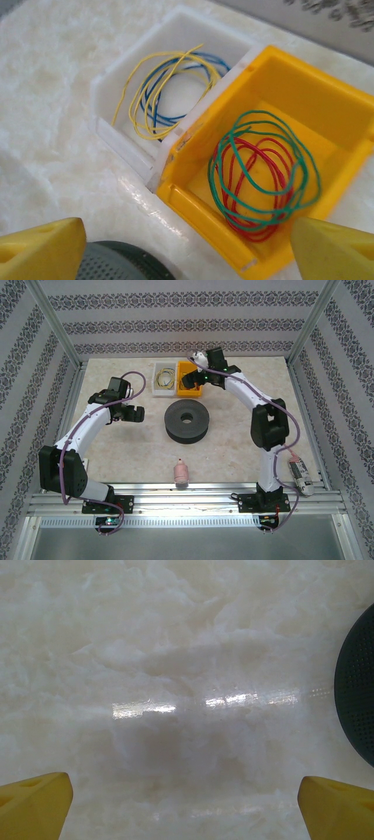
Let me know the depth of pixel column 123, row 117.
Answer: From the viewpoint of this photo, pixel column 123, row 117 is 28.2 cm away.
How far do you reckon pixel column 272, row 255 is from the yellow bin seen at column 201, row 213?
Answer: The segment joining pixel column 272, row 255 and the yellow bin seen at column 201, row 213 has a length of 6.5 cm.
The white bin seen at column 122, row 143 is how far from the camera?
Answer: The camera depth at the white bin seen at column 122, row 143 is 24.7 cm.
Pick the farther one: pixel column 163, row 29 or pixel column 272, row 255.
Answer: Between pixel column 272, row 255 and pixel column 163, row 29, the one that lies farther from the camera is pixel column 163, row 29.
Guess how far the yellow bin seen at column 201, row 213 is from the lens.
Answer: Along the camera's viewing axis, the yellow bin seen at column 201, row 213 is 20.4 cm out.
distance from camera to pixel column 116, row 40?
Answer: Relative to the camera, pixel column 116, row 40 sits at a depth of 37.6 cm.
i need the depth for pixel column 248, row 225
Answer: The camera depth at pixel column 248, row 225 is 21.6 cm.
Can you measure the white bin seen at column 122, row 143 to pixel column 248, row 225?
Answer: The direct distance between the white bin seen at column 122, row 143 and pixel column 248, row 225 works out to 15.2 cm.
